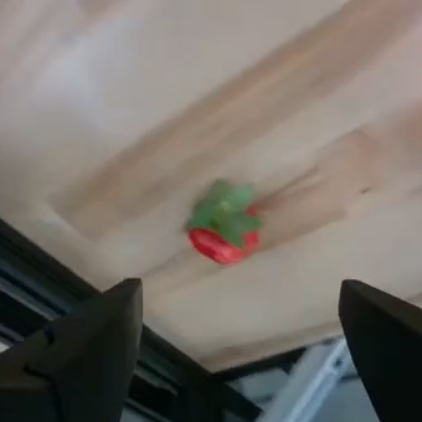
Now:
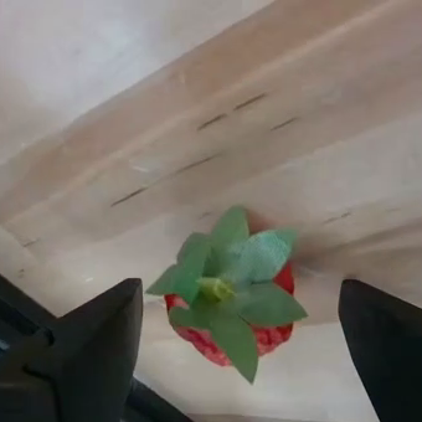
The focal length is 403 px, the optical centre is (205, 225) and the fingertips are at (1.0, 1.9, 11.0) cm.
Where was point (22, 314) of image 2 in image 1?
[77, 288]
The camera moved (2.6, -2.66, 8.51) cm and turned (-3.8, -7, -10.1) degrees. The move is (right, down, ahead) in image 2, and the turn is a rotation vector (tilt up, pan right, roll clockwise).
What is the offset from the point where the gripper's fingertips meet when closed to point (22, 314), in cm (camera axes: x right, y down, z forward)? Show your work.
Same point in image 1: (77, 288)
Lens distortion: small
Corrected for the turn = (77, 288) rotated by (3.8, 7, 10.1) degrees = (124, 241)
Parallax in x = 124 - 22 = 102 px
Pixels from centre = 124 - 205 = -81 px
Depth = (focal length * move right - pixels from centre * move ahead) / parallax = (403 * 2.6 - (-81) * 8.51) / 102 = (1047.8 - (-689.31)) / 102 = 1737.11 / 102 = 17.0 cm
Right of the camera = (x - centre x) * depth / focal length = (22 - 205) * 17.0 / 403 = -7.7 cm
Down from the camera = (y - centre y) * depth / focal length = (314 - 225) * 17.0 / 403 = 3.8 cm
From the fingertips = (right, down, depth) - fingertips = (-7.7, 3.8, 17.0) - (1.0, 1.9, 11.0) = (-8.7, 1.9, 6.0) cm
Is that point where the fingertips would close? no
